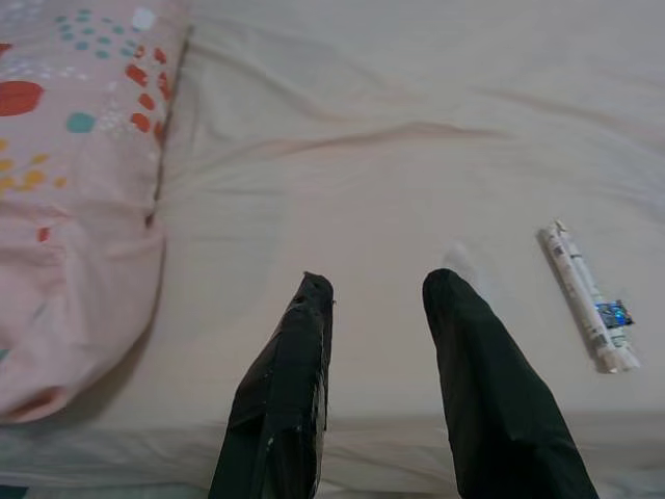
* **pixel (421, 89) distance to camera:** 466 mm
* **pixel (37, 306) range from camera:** 219 mm
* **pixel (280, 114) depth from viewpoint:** 457 mm
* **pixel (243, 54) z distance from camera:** 523 mm
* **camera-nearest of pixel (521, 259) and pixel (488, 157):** pixel (521, 259)
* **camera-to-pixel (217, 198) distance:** 403 mm
